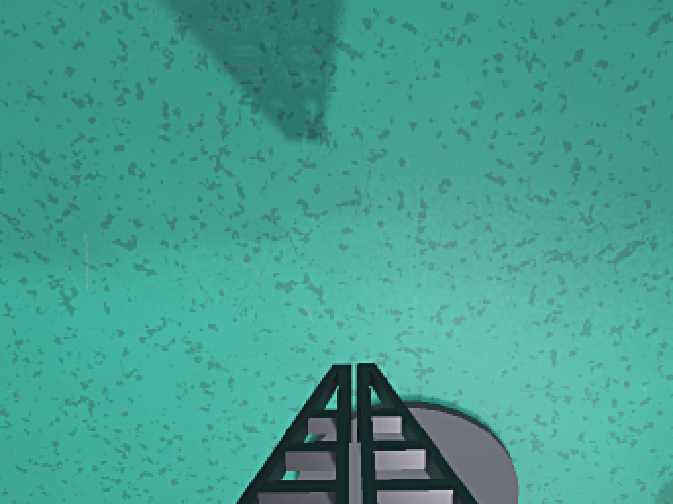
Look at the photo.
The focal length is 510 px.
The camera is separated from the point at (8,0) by 15 cm.
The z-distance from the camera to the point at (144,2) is 15 cm.
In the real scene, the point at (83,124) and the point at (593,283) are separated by 19 cm, point to point.
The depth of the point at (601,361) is 20 cm.
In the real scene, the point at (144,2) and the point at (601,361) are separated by 21 cm, point to point.
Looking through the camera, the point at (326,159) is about 17 cm away.
